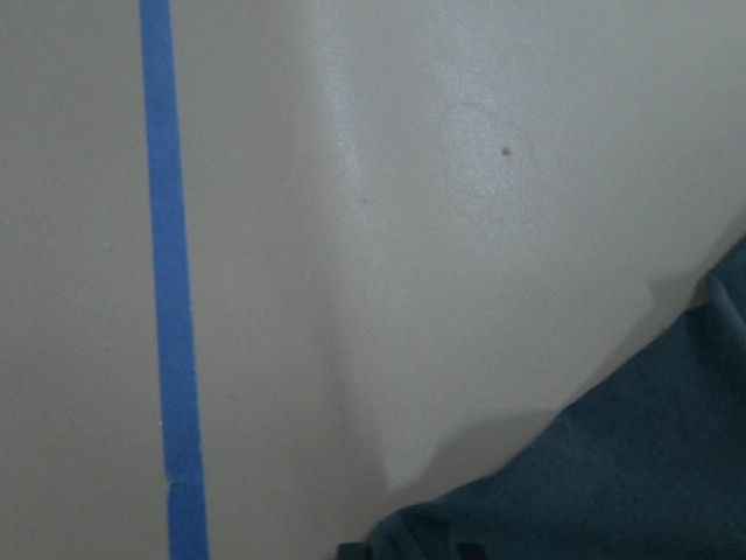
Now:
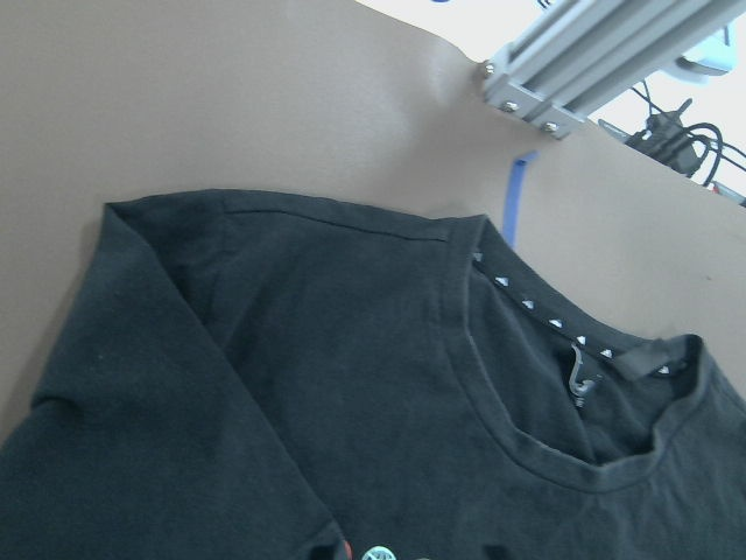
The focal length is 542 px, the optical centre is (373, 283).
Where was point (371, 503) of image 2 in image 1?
out of view
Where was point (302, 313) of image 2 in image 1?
out of view
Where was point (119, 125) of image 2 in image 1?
[660, 177]
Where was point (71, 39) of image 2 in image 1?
[578, 106]
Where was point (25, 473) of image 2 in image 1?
out of view
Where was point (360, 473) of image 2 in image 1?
out of view
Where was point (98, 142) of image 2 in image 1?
[657, 204]
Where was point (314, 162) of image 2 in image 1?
out of view
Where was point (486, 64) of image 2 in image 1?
out of view
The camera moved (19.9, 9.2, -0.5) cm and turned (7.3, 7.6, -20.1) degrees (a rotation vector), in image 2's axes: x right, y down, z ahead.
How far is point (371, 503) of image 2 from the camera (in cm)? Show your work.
Match in image 1: out of view, so can't triangulate
Depth ≈ 24.2 cm
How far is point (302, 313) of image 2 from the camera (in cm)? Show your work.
Match in image 1: out of view, so can't triangulate
Depth ≈ 24.8 cm
